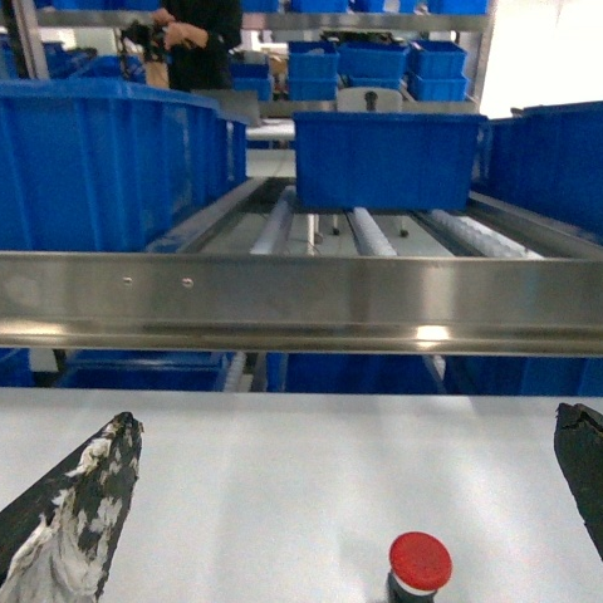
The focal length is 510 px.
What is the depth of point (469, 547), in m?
0.397
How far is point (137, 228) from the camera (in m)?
0.492
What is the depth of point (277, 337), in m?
0.494
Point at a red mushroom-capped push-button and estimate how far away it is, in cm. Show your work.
Pixel: (418, 560)
Endpoints: (390, 567), (451, 567)
Size in pixels = 451 − 390 = 61 px
Actual size ≈ 3.7 cm
Distance from the camera = focal length × actual size ÷ size in pixels = 510 × 3.7 ÷ 61 = 30.9 cm
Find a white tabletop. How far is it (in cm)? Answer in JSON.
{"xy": [271, 478], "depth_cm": 46.0}
